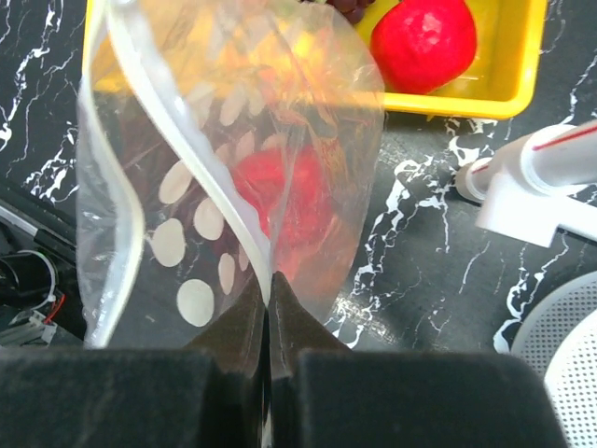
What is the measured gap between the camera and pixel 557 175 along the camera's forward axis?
0.600ft

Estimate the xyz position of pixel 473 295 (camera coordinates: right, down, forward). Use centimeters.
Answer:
(15.8, 6.5, 37.6)

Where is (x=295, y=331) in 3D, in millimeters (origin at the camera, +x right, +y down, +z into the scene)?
(-1, 24, 89)

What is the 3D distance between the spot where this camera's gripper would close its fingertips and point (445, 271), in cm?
27.3

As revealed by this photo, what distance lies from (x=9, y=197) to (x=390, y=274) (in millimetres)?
435

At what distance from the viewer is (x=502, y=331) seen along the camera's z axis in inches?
14.70

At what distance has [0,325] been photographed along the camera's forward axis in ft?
1.14

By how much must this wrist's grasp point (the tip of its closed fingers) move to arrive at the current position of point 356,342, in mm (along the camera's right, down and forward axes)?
(67, 93, 242)

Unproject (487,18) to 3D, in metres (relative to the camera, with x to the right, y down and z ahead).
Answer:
(0.163, -0.178, 0.361)

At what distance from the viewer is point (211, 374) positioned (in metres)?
0.04

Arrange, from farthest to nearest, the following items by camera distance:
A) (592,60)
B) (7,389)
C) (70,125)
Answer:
(70,125)
(592,60)
(7,389)

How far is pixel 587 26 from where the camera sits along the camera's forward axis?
0.35m

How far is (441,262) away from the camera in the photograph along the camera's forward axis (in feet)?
1.24

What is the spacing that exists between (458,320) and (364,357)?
0.38m

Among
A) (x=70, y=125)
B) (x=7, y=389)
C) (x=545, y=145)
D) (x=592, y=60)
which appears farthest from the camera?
(x=70, y=125)

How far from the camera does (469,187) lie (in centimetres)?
32.9

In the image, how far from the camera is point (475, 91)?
364 millimetres

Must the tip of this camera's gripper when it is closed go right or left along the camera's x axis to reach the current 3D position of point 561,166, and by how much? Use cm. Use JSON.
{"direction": "right", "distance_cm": 12.1}

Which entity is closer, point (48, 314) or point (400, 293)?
point (400, 293)

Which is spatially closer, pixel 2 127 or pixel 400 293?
pixel 400 293

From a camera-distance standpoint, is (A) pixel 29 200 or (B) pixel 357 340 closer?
(B) pixel 357 340

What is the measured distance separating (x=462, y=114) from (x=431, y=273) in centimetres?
14.4

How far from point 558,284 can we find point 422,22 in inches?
9.85

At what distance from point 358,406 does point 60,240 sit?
1.600 feet

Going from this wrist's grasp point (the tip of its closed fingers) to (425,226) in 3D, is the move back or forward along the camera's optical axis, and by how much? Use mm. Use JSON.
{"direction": "forward", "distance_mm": 230}

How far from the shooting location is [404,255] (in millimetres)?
382

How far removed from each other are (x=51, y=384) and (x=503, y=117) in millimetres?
341
